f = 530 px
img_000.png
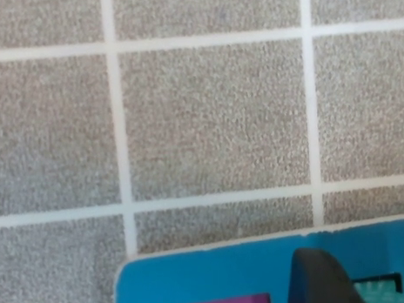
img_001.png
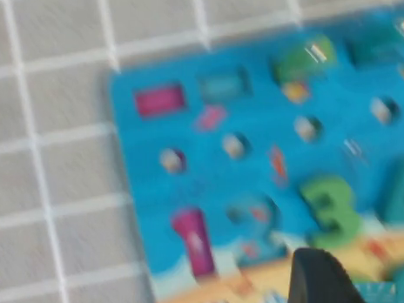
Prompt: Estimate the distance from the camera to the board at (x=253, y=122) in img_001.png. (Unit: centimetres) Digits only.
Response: 27.4

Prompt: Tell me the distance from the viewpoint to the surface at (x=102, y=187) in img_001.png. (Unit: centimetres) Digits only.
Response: 27.6

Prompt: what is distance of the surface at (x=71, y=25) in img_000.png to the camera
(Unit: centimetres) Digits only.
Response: 13.2

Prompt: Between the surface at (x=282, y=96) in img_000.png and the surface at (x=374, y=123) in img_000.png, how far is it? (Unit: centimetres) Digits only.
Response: 2.5

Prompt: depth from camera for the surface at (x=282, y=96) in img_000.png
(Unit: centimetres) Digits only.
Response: 13.8

